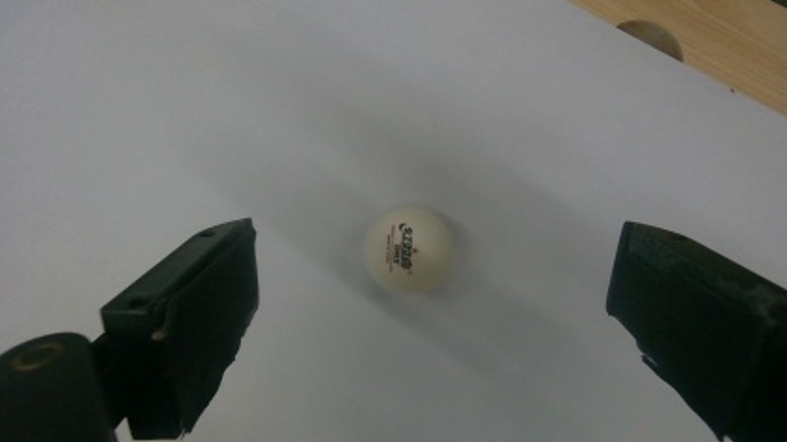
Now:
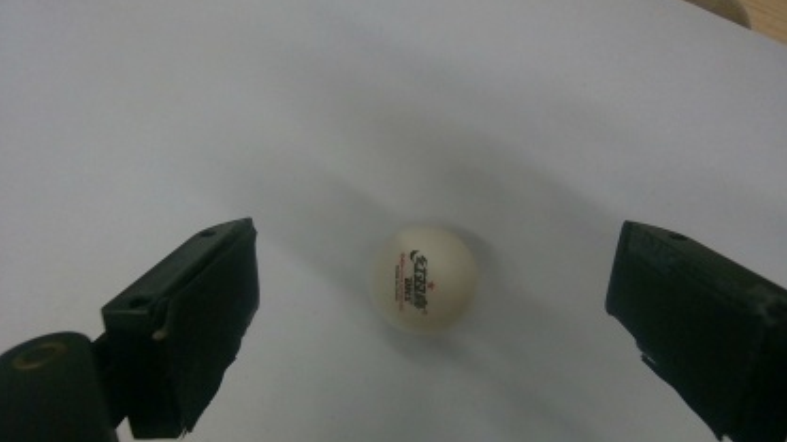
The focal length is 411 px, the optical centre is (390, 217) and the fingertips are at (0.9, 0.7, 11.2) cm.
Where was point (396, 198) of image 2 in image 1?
[385, 187]
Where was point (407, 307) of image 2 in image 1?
[395, 268]
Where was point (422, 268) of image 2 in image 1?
[409, 237]
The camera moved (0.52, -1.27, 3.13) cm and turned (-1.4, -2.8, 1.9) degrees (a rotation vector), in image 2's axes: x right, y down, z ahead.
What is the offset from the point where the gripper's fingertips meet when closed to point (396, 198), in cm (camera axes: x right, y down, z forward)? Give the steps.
Same point in image 1: (385, 187)
Lens distortion: small
Corrected for the turn = (385, 187) rotated by (1.4, 2.8, -1.9) degrees = (404, 177)
Shift in y = 177 − 198 = -21 px
Pixels from centre = 177 − 217 = -40 px
Depth = (focal length × move down − pixels from centre × move ahead) ÷ shift = (411 × (-1.27) − (-40) × 3.13) ÷ (-21) = (-521.97 − (-125.2)) ÷ (-21) = -396.77 ÷ (-21) = 18.9 cm
Right of the camera = (x − centre x) × depth ÷ focal length = (396 − 390) × 18.9 ÷ 411 = 0.3 cm
Down from the camera = (y − centre y) × depth ÷ focal length = (198 − 217) × 18.9 ÷ 411 = -0.9 cm
From the fingertips = (right, down, depth) − fingertips = (0.3, -0.9, 18.9) − (0.9, 0.7, 11.2) = (-0.6, -1.6, 7.7) cm
Would closing now pinch that exact spot? no
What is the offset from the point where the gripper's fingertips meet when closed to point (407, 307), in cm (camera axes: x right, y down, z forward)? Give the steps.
Same point in image 1: (395, 268)
Lens distortion: small
Corrected for the turn = (395, 268) rotated by (1.4, 2.8, -1.9) degrees = (417, 257)
Shift in y = 257 − 307 = -50 px
Pixels from centre = 257 − 217 = 40 px
Depth = (focal length × move down − pixels from centre × move ahead) ÷ shift = (411 × (-1.27) − 40 × 3.13) ÷ (-50) = (-521.97 − 125.2) ÷ (-50) = -647.17 ÷ (-50) = 12.9 cm
Right of the camera = (x − centre x) × depth ÷ focal length = (407 − 390) × 12.9 ÷ 411 = 0.5 cm
Down from the camera = (y − centre y) × depth ÷ focal length = (307 − 217) × 12.9 ÷ 411 = 2.8 cm
From the fingertips = (right, down, depth) − fingertips = (0.5, 2.8, 12.9) − (0.9, 0.7, 11.2) = (-0.4, 2.1, 1.7) cm
Would closing now pinch that exact spot? no
